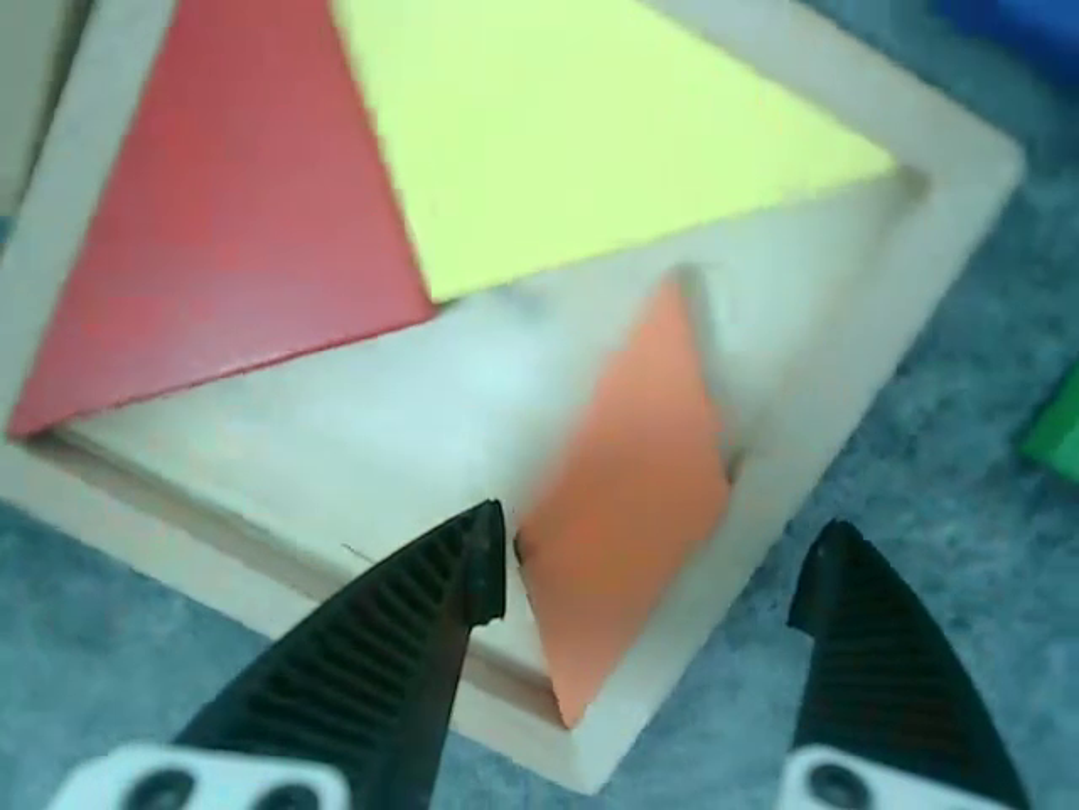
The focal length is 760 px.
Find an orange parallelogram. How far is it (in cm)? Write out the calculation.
Position in the image: (634, 505)
Endpoints: (555, 453), (704, 545)
Size in pixels = sqrt((704 - 555)^2 + (545 - 453)^2) = 175 px
Real size ≈ 3.1 cm
Distance from the camera = focal length * real size / size in pixels = 760 * 3.1 / 175 = 13.5 cm
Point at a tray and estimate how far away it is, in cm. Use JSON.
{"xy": [944, 220], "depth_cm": 11.7}
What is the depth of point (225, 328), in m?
0.129
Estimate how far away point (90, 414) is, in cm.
13.5
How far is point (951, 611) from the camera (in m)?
0.135
